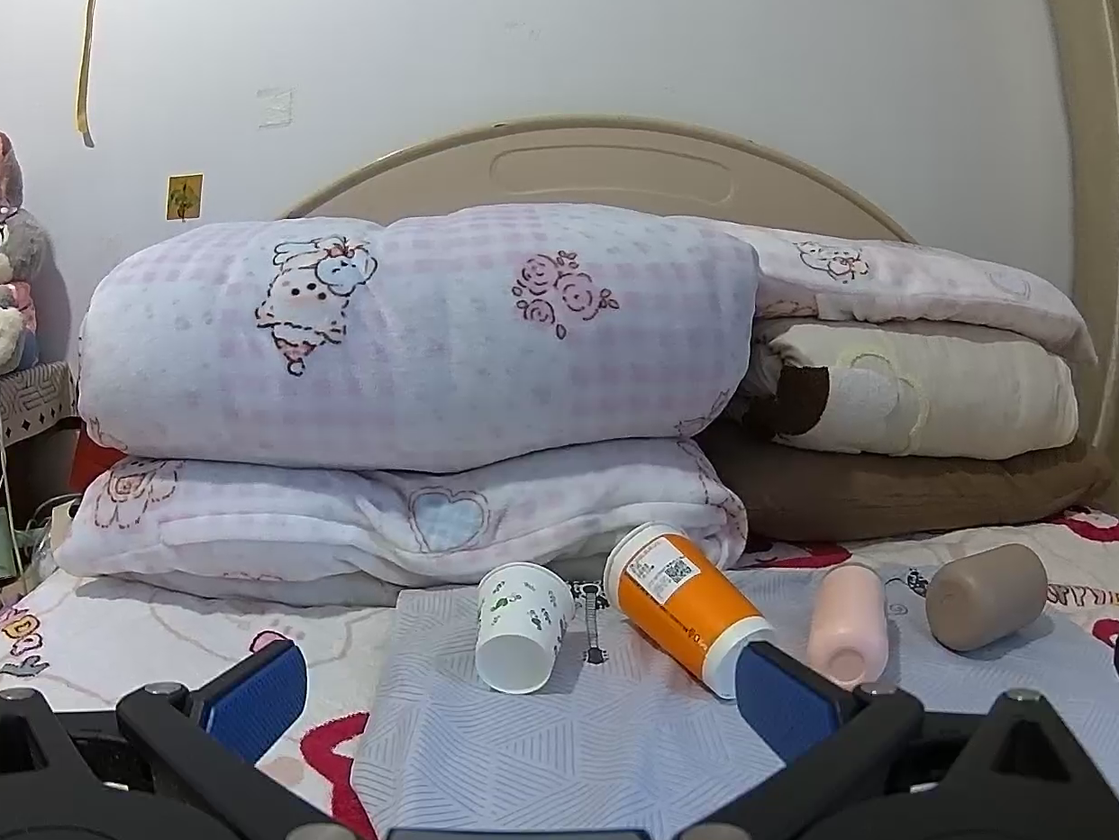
Report the depth value at the taupe cup @ 987,596.
42.2 cm.
Report the depth value at the small white printed paper cup @ 523,626.
44.0 cm.
Report the depth value at the pale blue mat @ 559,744.
39.6 cm.
Report the depth value at the pink cup @ 851,626.
41.2 cm.
